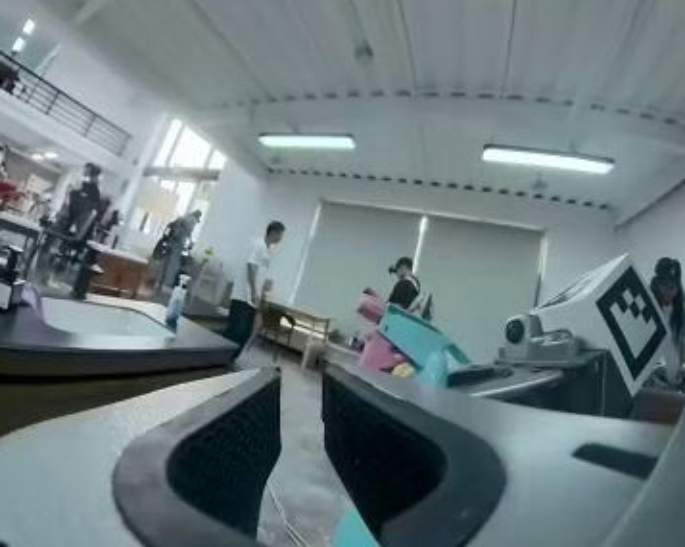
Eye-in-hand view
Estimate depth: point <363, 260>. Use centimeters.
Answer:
458.6 centimeters
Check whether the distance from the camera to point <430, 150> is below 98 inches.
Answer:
no
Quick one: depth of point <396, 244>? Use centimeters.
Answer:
448.0 centimeters
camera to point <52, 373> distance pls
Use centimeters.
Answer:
39.4 centimeters
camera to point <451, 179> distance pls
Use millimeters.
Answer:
3837 millimeters
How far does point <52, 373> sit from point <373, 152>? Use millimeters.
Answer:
3776 millimeters
